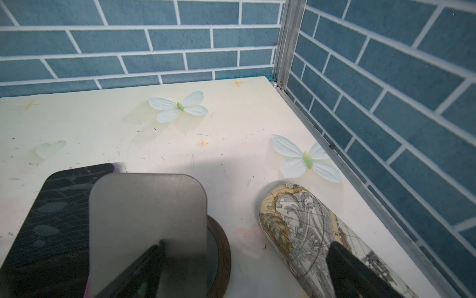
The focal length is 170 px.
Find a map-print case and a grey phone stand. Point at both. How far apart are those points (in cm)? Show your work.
Map-print case: pixel (309, 226), depth ≈ 15.2 cm
Grey phone stand: pixel (148, 211), depth ≈ 9.7 cm
Offset across the image ≈ 11.8 cm
Depth offset = 15.2 − 9.7 = 5.5 cm
Total distance = √(offset across the image² + depth offset²) = √(11.8² + 5.5²) = 13.0 cm
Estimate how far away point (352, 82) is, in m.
0.283
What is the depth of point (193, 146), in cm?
25.5
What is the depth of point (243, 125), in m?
0.295
